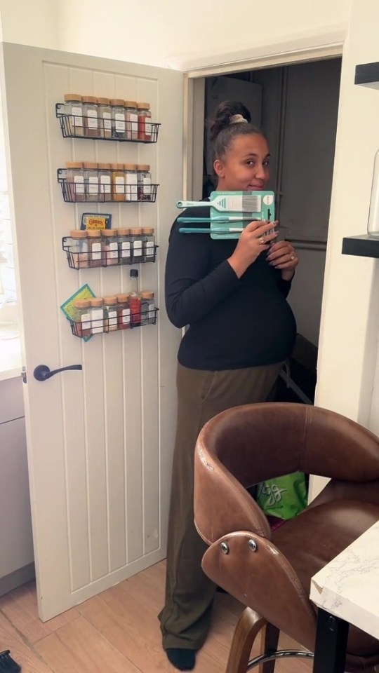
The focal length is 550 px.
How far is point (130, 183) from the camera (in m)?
1.806
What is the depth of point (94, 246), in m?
1.758
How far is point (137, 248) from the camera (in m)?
1.860
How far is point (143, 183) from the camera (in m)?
1.852
